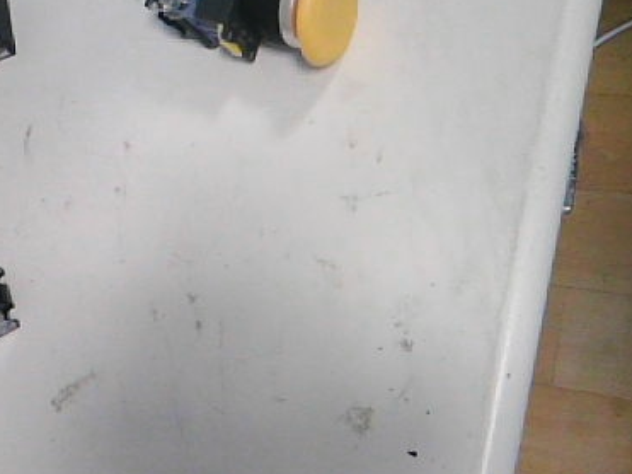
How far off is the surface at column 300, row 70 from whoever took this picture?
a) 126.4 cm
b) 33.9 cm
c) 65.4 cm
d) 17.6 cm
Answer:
b
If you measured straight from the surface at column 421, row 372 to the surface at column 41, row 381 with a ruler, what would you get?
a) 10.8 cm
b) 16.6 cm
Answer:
b
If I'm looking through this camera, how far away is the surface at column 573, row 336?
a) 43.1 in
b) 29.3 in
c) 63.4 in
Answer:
a
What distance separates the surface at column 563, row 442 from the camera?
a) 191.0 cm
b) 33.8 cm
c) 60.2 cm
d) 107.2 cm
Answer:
d
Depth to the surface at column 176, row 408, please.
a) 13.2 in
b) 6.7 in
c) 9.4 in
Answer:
a
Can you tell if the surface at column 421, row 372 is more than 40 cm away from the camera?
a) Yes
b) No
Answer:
b
